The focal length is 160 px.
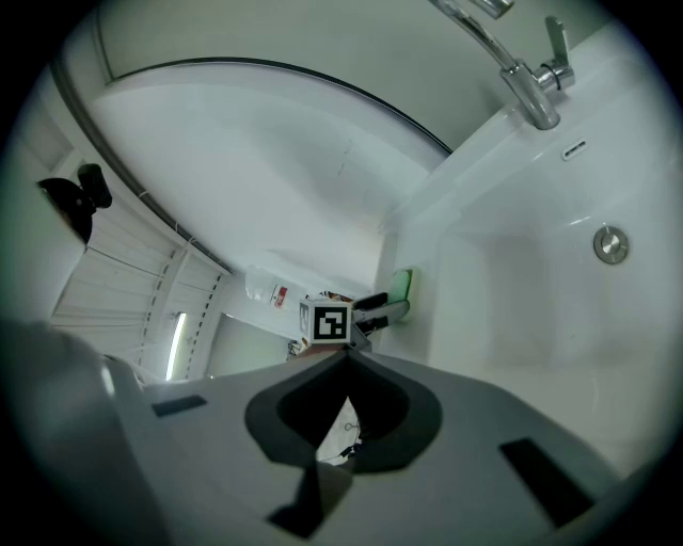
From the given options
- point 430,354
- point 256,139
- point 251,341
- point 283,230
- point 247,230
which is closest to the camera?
point 430,354

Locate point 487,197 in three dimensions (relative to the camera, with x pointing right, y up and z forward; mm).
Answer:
(250, 131, 216)

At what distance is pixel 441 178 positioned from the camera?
30.6cm

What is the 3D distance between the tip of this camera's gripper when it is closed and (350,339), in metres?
0.15

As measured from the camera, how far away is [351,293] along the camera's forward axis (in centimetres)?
183.0

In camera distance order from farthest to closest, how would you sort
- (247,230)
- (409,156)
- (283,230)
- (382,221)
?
(247,230), (283,230), (382,221), (409,156)

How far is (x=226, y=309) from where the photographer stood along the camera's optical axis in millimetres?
3307

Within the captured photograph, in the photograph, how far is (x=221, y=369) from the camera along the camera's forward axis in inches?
123.39

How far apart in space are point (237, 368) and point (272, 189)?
14.768ft

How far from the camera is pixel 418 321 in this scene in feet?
0.95

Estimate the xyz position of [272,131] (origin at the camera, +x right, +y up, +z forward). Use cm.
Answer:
(-18.8, 36.1, 31.8)

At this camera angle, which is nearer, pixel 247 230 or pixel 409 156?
pixel 409 156

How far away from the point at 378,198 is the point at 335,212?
7.27 inches

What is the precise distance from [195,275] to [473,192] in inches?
148.22

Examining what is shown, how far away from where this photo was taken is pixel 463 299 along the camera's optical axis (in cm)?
23.7

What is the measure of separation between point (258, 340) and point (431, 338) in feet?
13.55

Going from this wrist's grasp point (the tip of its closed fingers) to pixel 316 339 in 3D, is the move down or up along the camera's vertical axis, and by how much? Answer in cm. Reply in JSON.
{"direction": "down", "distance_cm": 5.2}

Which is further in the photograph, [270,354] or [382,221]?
[270,354]

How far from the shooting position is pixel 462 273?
257mm

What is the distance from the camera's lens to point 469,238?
26.6cm

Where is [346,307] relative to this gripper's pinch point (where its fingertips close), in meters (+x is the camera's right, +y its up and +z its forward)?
(0.008, -0.004, 0.143)

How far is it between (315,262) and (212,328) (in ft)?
12.77

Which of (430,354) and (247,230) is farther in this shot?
(247,230)

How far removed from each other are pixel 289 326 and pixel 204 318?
2.23 meters

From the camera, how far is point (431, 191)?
34.2 cm

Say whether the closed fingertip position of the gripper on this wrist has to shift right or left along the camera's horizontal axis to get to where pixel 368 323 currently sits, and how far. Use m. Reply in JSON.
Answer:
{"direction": "right", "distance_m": 0.048}

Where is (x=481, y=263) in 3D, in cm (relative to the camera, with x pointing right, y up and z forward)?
(23.7, 1.3, 23.2)
